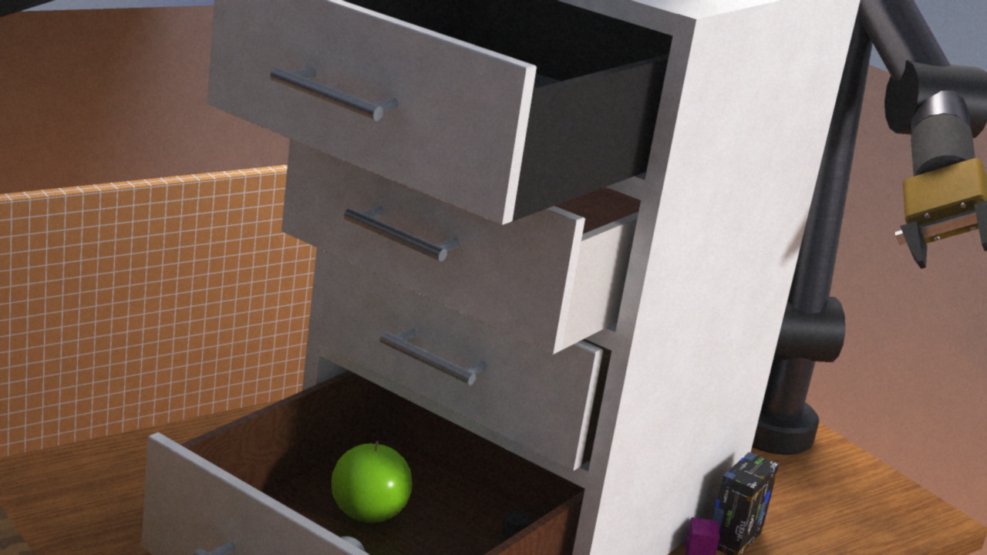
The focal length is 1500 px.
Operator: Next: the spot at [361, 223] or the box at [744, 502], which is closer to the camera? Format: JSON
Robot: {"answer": "spot at [361, 223]"}
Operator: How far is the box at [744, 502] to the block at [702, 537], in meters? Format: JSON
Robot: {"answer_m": 0.05}
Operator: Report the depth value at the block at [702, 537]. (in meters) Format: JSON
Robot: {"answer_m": 1.48}
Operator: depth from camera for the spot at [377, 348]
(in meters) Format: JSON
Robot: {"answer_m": 1.42}
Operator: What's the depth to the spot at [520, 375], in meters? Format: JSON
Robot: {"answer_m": 1.32}
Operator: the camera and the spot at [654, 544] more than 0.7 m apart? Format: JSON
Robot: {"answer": true}
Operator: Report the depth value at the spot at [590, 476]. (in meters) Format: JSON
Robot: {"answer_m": 1.32}
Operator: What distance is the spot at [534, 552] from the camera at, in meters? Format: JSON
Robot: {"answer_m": 1.31}
